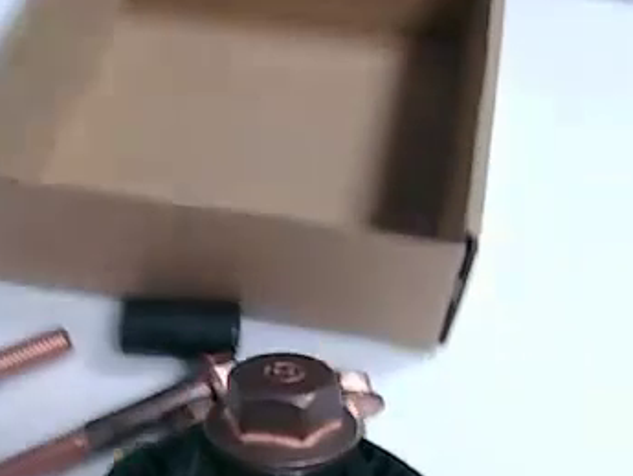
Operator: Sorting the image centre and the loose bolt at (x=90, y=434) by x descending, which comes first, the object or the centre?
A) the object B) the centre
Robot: B
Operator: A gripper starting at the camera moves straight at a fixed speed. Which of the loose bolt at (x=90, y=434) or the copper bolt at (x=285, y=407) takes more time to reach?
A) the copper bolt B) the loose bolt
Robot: B
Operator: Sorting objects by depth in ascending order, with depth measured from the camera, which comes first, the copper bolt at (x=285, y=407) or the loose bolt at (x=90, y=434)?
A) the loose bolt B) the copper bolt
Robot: B
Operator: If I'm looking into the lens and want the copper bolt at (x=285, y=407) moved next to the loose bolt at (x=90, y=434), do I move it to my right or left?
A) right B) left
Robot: A
